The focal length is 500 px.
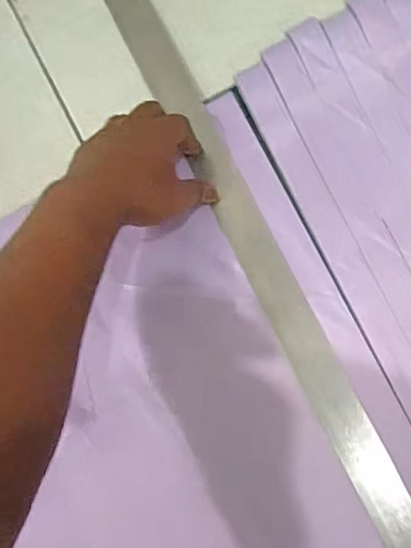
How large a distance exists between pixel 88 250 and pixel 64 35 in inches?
12.52

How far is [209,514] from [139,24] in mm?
468

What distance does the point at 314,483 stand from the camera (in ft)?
1.322

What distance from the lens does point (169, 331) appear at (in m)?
0.457

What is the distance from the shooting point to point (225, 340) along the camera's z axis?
446 millimetres

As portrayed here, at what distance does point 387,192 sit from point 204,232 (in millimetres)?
169

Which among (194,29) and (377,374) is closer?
(377,374)

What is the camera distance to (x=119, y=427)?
1.435 ft

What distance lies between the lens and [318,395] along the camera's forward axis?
0.418 metres

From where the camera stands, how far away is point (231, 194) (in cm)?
47.0

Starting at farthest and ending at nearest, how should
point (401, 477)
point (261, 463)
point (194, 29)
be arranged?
point (194, 29) > point (261, 463) > point (401, 477)

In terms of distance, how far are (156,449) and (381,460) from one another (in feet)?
0.637

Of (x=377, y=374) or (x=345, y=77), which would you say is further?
(x=345, y=77)

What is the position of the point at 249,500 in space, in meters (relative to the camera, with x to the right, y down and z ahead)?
(0.038, 0.197, 0.415)

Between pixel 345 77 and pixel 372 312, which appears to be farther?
pixel 345 77

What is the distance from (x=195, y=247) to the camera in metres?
0.474

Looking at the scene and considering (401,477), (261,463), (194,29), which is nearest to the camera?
(401,477)

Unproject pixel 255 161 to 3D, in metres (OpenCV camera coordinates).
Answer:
(0.048, -0.099, 0.471)

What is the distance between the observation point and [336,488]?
1.299 ft

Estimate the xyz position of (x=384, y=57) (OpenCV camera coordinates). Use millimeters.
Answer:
(162, -191, 457)

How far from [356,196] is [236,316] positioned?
15.1cm

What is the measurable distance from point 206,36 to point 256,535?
1.524ft

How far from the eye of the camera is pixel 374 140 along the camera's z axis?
44.7 cm
